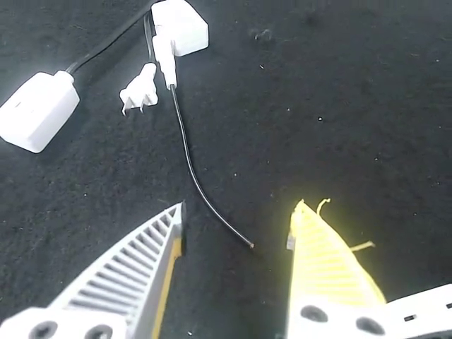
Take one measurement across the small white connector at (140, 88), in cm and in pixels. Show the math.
Actual size: about 2.3 cm
Endpoints: (122, 90), (156, 88)
Apparent size = sqrt((156 - 122)^2 + (90 - 88)^2) = 34 px
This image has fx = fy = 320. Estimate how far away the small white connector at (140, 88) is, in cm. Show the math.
Distance = focal length * actual size / apparent size = 320 * 2.3 / 34 = 21.6 cm
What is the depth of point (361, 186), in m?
0.205
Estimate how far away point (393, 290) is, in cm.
17.3
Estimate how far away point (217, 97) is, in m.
0.239
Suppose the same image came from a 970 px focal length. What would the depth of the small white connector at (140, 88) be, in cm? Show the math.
Distance = focal length * actual size / apparent size = 970 * 2.3 / 34 = 65.6 cm
